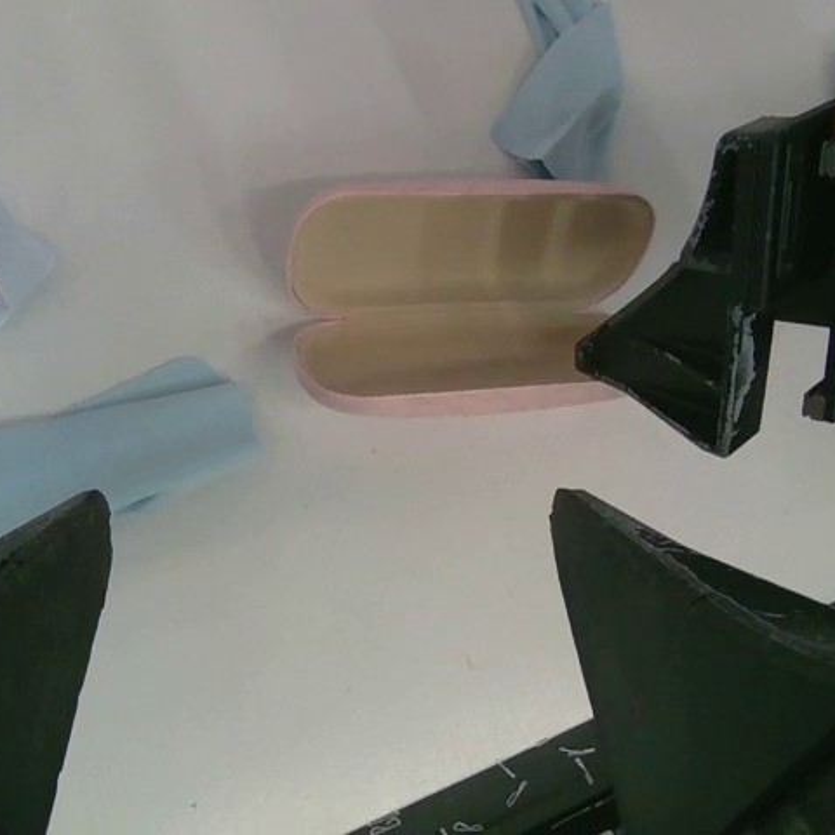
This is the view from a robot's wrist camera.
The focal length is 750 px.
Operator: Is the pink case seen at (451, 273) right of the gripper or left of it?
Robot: Right.
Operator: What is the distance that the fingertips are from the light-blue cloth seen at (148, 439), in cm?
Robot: 16.6 centimeters.
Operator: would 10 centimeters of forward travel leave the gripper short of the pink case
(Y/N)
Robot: Y.
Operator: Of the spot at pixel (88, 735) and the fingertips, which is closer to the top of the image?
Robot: The fingertips.
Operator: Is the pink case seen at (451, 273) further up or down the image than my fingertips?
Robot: Up.
